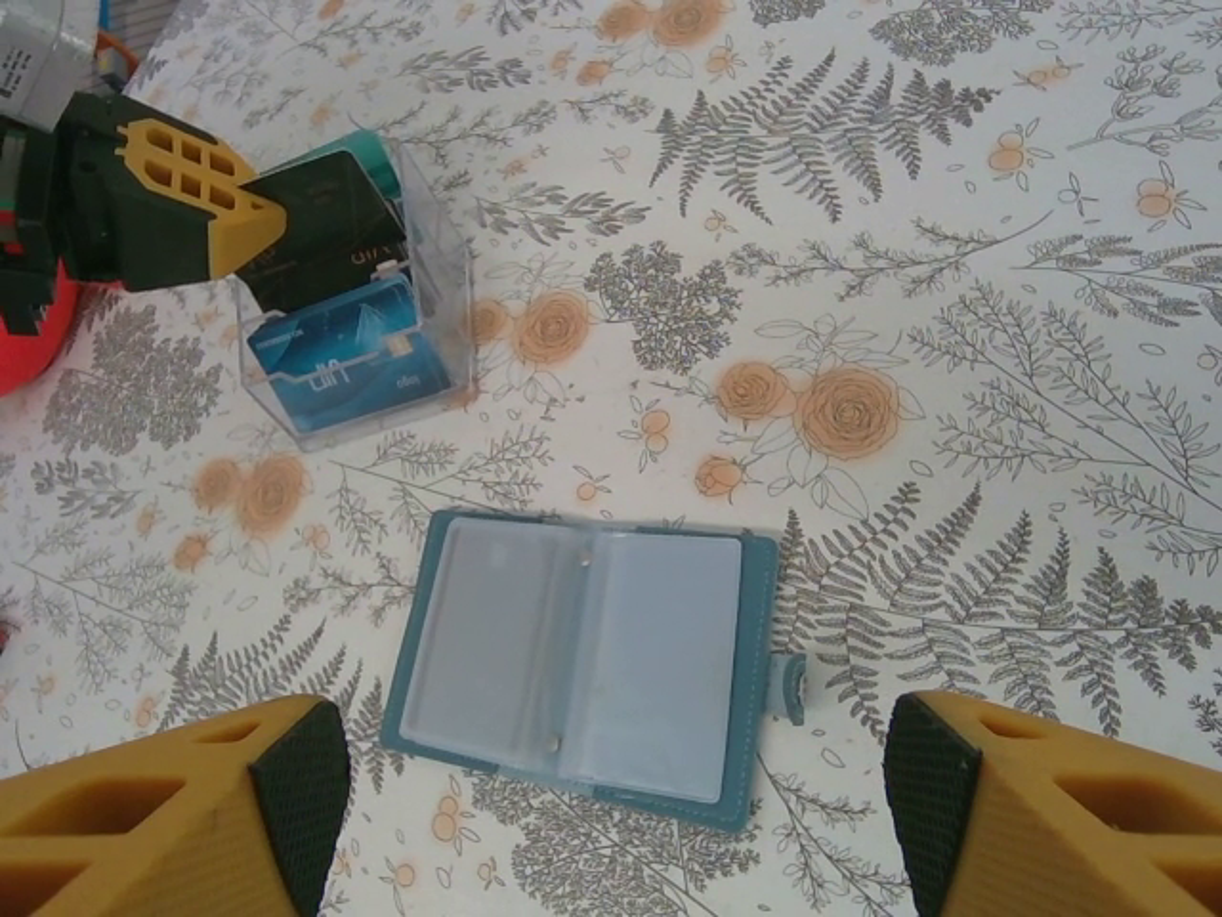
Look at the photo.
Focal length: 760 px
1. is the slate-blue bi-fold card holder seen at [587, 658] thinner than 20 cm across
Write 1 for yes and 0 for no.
1
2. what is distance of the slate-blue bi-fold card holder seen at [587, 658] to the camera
29.2 cm.
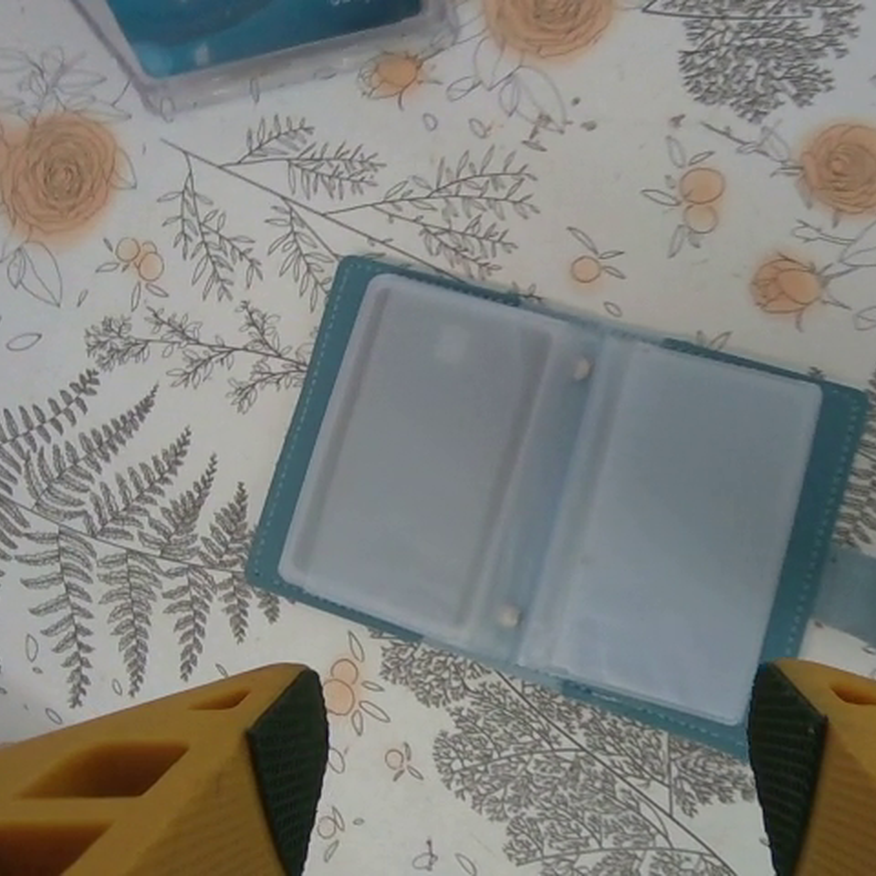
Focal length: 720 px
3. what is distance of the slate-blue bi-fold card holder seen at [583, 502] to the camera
20.1 cm.
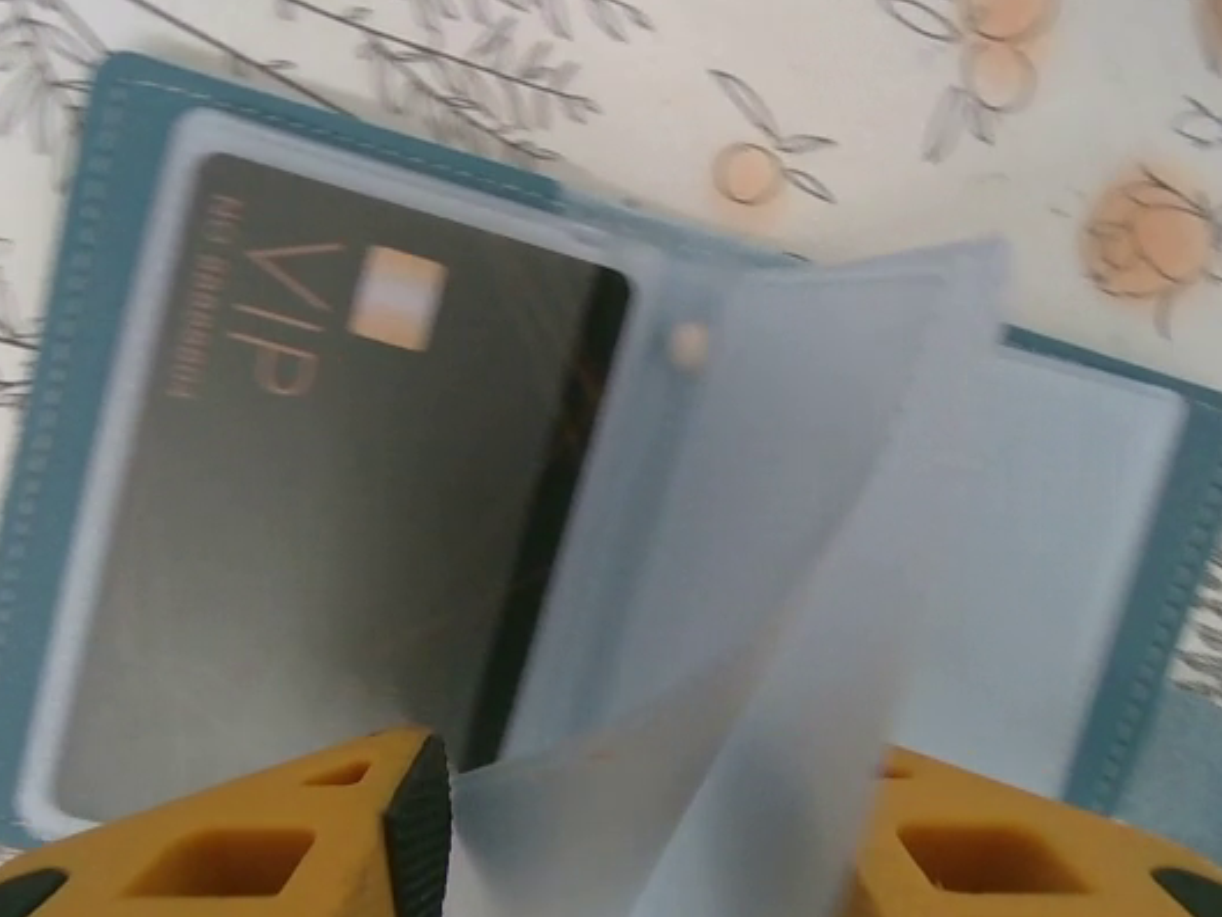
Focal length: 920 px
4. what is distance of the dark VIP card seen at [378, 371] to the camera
11.1 cm.
